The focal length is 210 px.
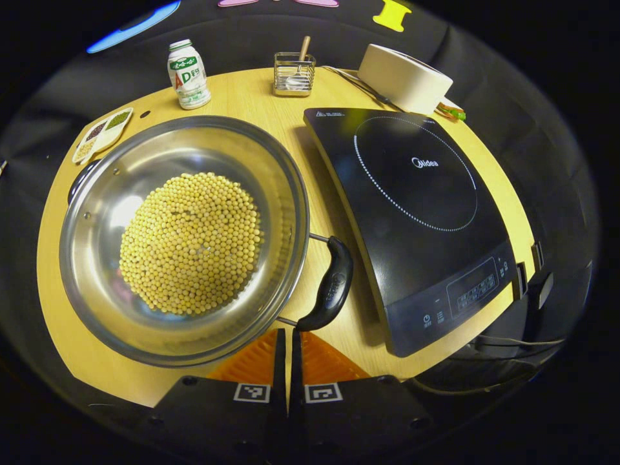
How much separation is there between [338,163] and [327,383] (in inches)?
8.26

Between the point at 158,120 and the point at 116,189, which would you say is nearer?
the point at 116,189

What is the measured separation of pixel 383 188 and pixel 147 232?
27.2 cm

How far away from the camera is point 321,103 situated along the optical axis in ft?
1.106

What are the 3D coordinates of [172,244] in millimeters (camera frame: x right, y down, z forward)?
(-150, 14, 190)

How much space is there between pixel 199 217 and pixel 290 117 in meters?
0.252

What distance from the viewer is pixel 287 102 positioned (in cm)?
32.8

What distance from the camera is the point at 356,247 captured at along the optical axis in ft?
0.746

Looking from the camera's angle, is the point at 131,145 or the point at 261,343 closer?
the point at 261,343

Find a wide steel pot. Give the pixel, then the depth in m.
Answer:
(179, 239), 0.193 m

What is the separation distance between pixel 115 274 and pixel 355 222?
0.917 ft

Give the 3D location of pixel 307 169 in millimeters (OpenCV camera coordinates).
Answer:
(-2, -95, 265)

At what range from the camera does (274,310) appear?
0.439 ft

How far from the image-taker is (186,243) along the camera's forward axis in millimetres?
194

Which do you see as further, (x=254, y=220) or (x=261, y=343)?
(x=254, y=220)

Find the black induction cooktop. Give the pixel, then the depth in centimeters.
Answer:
[414,213], 19.9 centimeters

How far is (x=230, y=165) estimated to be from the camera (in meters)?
0.219

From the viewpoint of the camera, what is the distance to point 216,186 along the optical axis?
0.719 feet

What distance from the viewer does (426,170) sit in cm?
22.3
